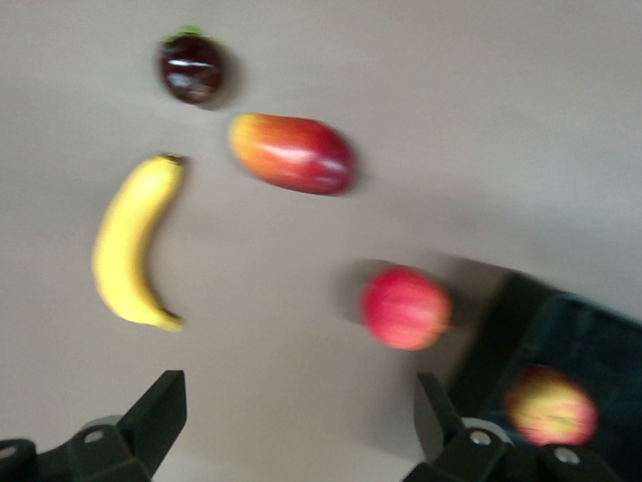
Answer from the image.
Input: Which way, right or left, should the view swing so the shot moves off the pinkish-red fruit at [406, 308] and onto the banana?
Output: left
Input: So that the arms' paths don't cross, which object should the left-hand arm in the image handle, the mango or the apple?
Output: the mango
Input: Which side of the apple, right or left in the camera view, faces away from the banana?
Output: right
Input: After swapping the positions of the dark fruit at [193, 67] and the mango in an editor, which side of the mango is the dark fruit at [193, 67] on, left or right?
Output: right
Input: A crop window is centered on the pinkish-red fruit at [406, 308]. To re-center it on the dark fruit at [193, 67], which way should it slide, left or right?
Output: left
